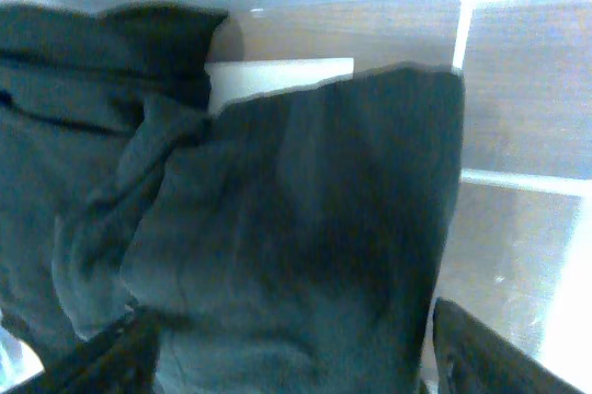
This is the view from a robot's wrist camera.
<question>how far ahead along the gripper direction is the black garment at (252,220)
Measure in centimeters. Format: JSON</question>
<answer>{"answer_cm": 3.4}</answer>
